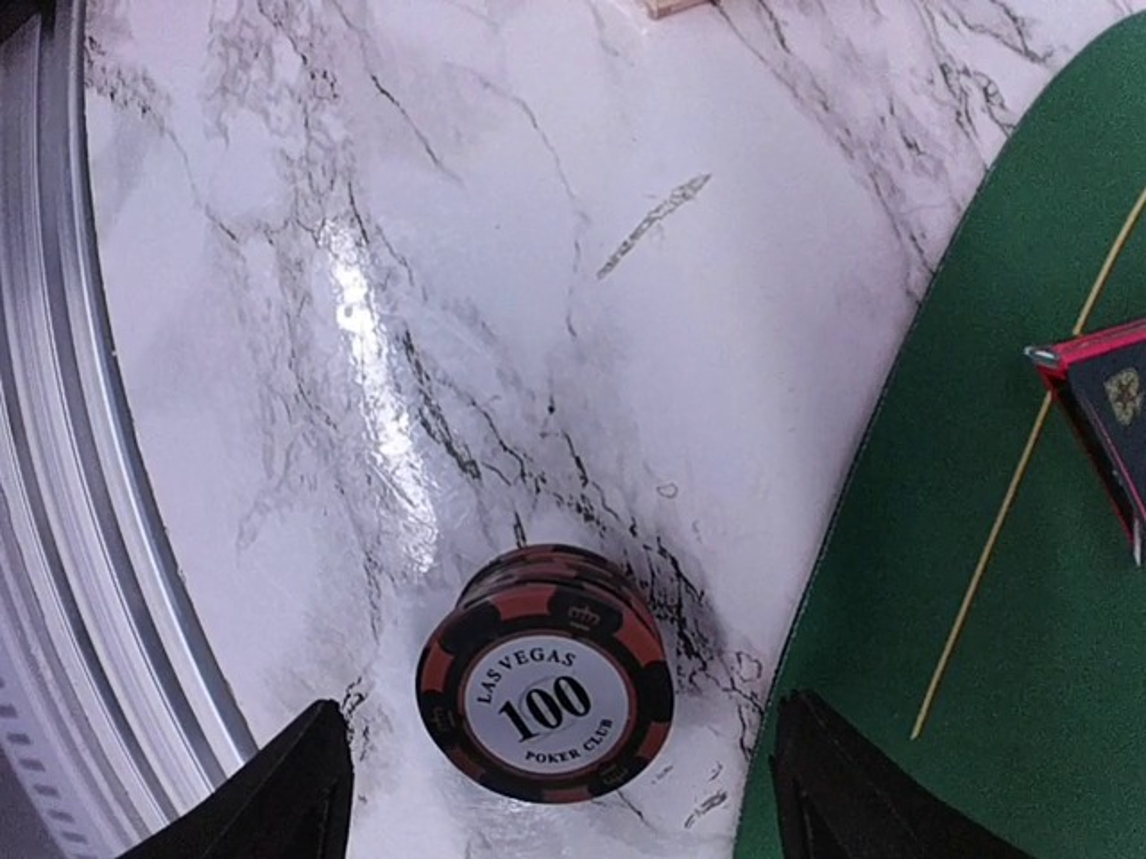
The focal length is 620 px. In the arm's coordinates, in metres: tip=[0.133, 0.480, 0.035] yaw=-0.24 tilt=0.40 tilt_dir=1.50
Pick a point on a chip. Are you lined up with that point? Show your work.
Chip: pixel (543, 675)
Where the gripper would land: (565, 737)
Offset right in the picture ≈ -0.002 m
Offset up in the picture ≈ 0.014 m
Picture right, in the arm's axes = (cos(yaw), sin(yaw)) = (cos(-0.24), sin(-0.24)) = (0.971, -0.238)
Picture up, in the arm's axes = (-sin(yaw), cos(yaw)) = (0.238, 0.971)
Move = offset right · picture right + offset up · picture up = -0.002 · (0.971, -0.238) + 0.014 · (0.238, 0.971) = (0.001, 0.014) m
Target = tip + move = (0.133, 0.480) + (0.001, 0.014) = (0.134, 0.494) m
Distance to move = √(0.001² + 0.014²) = 0.014 m
Lined up (within 0.02 m)? 0.014 < 0.02, so yes
